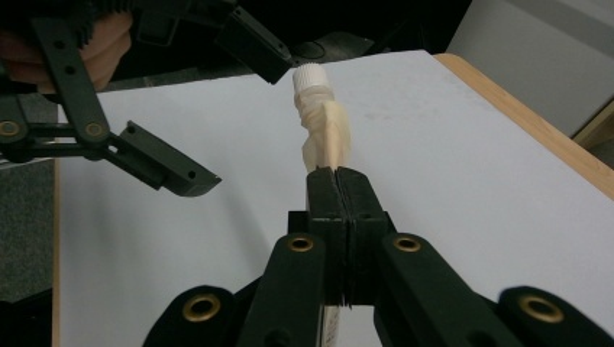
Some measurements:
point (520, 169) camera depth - 13.6 inches.
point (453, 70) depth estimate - 19.3 inches.
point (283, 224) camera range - 10.5 inches.
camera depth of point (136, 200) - 10.5 inches.
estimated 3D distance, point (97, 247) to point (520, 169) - 16.3 inches.
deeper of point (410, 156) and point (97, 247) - Point (410, 156).
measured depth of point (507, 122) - 15.8 inches.
